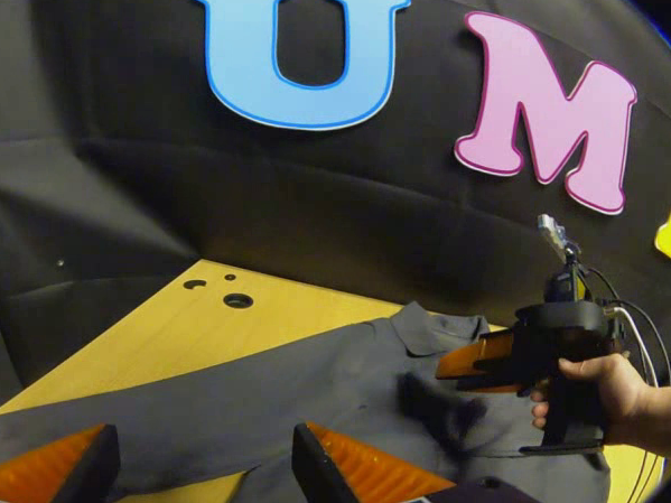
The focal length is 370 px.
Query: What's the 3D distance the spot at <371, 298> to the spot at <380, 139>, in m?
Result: 0.357 m
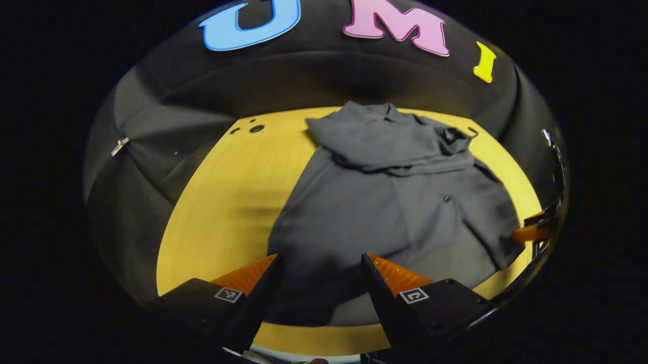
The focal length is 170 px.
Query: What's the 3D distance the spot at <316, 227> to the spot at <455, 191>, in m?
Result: 0.266 m
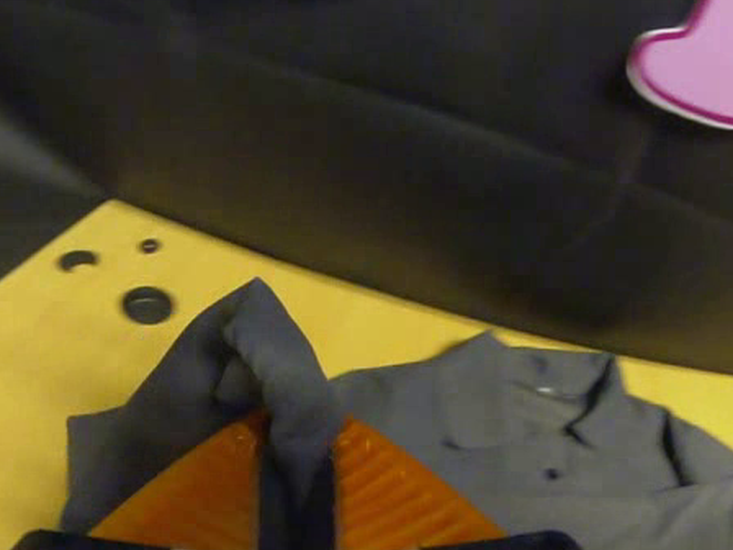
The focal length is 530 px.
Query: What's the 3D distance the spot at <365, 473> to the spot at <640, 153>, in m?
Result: 0.316 m
